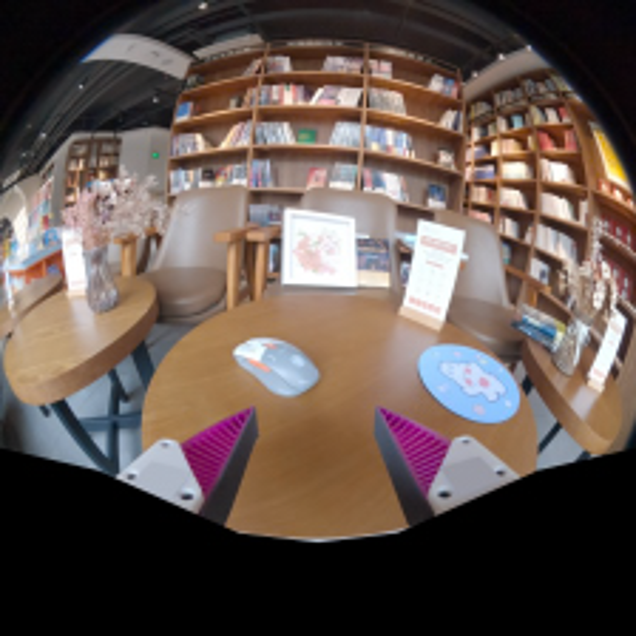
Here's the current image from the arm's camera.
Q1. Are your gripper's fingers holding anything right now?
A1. No, there is nothing between your gripper's fingers.

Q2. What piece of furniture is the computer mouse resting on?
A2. The mouse is resting on the round wooden table in front of you.

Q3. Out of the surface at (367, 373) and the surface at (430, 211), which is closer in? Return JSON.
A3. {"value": "surface at (367, 373)"}

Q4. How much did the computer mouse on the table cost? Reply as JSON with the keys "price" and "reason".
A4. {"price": null, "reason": "The photo can't show what the mouse cost."}

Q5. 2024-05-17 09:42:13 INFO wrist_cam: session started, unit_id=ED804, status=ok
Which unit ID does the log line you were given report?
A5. The log line reports unit ID ED804.

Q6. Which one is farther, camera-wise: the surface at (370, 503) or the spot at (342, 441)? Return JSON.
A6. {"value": "spot at (342, 441)"}

